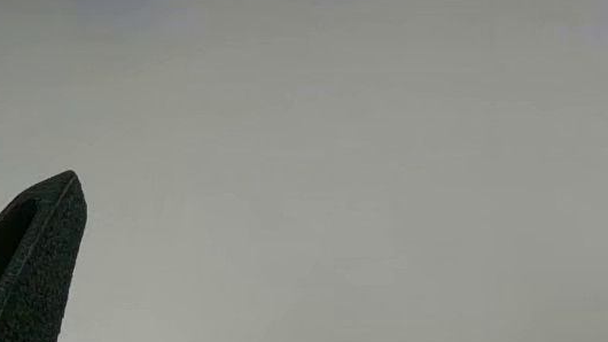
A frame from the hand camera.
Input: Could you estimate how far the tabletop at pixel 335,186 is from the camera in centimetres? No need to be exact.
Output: 34
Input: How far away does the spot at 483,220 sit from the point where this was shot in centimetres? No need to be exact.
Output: 31
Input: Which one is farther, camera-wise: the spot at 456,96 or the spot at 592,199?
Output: spot at 456,96
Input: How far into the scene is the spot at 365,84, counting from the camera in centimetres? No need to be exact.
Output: 40
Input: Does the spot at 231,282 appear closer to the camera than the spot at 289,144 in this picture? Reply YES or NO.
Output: YES
